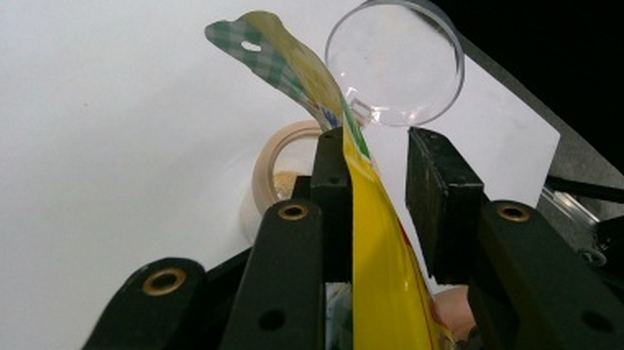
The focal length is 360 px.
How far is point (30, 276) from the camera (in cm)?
22.1
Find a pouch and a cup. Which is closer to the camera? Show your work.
Pouch: at (370, 235), depth ≈ 7.7 cm
Cup: at (394, 58), depth ≈ 20.3 cm
Compare the depths: 7.7 < 20.3
Closer: pouch
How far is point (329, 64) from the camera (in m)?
0.216
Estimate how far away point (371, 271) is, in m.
0.072
